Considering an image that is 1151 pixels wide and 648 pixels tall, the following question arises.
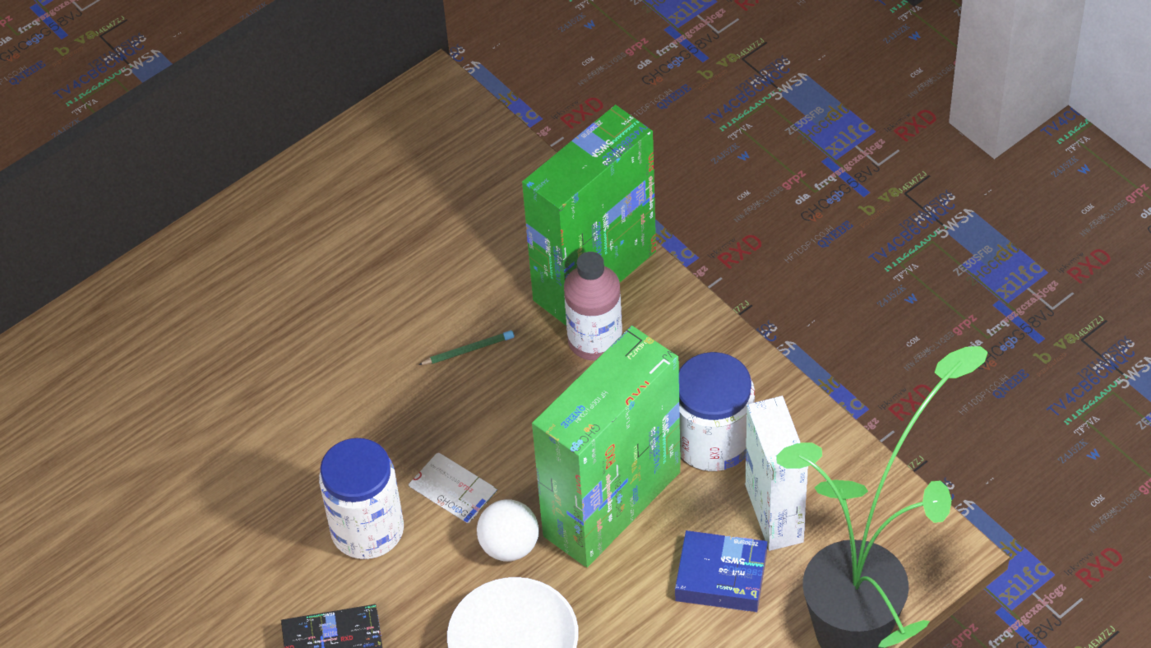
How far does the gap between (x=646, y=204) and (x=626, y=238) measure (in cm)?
4.6

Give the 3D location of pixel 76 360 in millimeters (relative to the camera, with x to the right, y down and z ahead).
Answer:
(-577, 42, 3103)

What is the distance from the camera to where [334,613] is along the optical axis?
2.868 m

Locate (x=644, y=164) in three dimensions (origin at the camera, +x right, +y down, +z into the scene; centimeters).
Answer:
(7.7, -17.8, 301.2)

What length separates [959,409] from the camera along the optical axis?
4.000 metres

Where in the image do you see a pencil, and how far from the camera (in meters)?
(469, 348), 3.080 meters

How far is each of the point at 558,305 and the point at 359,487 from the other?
1.242 feet

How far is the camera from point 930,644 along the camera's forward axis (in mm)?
3771

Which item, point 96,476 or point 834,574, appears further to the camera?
point 96,476

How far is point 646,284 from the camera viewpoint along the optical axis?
313.4 cm

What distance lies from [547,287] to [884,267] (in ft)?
3.936

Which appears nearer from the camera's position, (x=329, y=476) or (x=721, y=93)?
(x=329, y=476)

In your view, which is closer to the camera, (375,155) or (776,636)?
(776,636)

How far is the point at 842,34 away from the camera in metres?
4.443

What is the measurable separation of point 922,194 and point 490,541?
61.60 inches

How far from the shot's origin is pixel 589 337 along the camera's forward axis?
3037mm

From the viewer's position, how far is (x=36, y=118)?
14.465ft

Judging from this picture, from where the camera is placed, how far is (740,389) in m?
2.903
